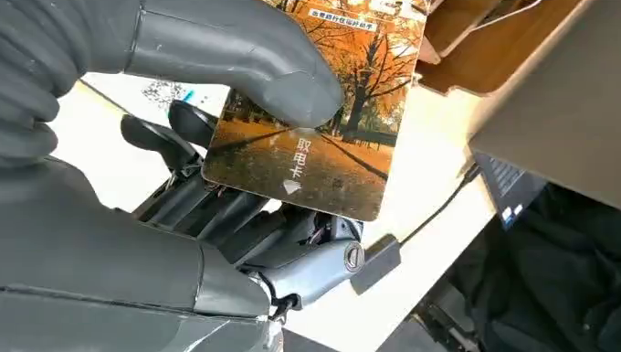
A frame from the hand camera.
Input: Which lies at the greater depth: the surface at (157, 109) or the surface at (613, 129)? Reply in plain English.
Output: Comparing how far the surface at (157, 109) and the surface at (613, 129) are from the camera, the farther is the surface at (613, 129).
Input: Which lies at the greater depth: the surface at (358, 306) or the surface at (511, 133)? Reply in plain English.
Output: Comparing how far the surface at (358, 306) and the surface at (511, 133) are from the camera, the farther is the surface at (358, 306).
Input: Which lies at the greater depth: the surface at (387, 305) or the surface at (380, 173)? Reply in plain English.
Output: Comparing how far the surface at (387, 305) and the surface at (380, 173) are from the camera, the farther is the surface at (387, 305).
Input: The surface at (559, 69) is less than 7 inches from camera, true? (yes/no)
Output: No
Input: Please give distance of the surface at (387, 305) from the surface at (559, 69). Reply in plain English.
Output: The estimated distance from the surface at (559, 69) to the surface at (387, 305) is 14.2 inches.
